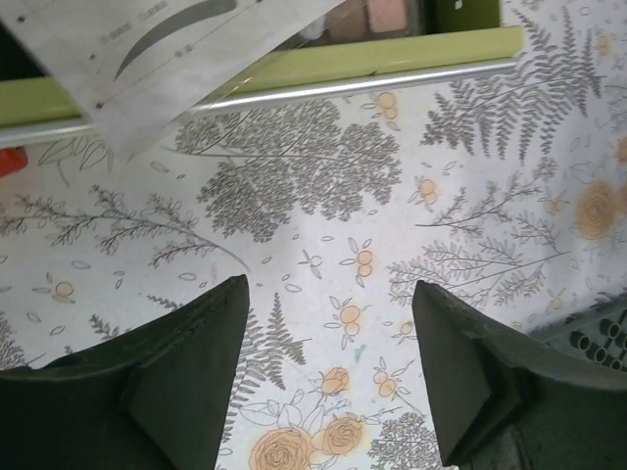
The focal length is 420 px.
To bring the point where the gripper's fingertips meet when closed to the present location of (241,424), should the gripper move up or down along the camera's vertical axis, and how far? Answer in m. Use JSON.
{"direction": "down", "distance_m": 0.092}

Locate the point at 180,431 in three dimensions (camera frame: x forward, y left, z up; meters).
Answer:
(0.087, 0.027, -0.040)

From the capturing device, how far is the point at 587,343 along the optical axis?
0.314 metres

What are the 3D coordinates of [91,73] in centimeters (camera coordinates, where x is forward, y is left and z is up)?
(14.3, 7.3, 5.4)

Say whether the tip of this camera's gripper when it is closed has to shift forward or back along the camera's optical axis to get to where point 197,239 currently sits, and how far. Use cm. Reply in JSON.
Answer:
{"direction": "forward", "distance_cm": 8.1}

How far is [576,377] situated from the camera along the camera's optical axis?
63mm

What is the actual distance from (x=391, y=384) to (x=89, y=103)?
0.768 ft

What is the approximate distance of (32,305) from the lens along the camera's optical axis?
0.211 meters

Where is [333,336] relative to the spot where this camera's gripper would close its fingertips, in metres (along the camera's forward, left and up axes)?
(0.112, -0.007, -0.043)

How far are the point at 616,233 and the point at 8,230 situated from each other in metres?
0.405

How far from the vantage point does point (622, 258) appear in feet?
1.077

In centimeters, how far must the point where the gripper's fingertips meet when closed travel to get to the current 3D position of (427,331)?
3.7

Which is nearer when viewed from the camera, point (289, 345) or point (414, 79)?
point (414, 79)

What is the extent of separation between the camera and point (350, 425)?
0.273 m

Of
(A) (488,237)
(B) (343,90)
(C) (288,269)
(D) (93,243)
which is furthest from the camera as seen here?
(A) (488,237)

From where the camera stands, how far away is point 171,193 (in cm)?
22.3

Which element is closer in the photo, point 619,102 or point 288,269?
point 288,269

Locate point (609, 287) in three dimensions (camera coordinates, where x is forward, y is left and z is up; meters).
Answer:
(0.329, -0.242, -0.043)

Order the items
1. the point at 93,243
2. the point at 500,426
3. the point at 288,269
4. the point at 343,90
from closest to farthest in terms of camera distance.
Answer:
the point at 500,426 < the point at 343,90 < the point at 93,243 < the point at 288,269

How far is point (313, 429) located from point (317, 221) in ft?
0.434

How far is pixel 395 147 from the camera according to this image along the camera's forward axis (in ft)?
0.842

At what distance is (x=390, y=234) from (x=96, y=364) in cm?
20.9

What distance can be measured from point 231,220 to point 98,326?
0.285 ft

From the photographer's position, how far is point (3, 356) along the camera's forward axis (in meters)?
0.211

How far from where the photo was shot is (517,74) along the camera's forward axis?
0.906 ft

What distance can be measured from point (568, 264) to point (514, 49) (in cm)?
19.2
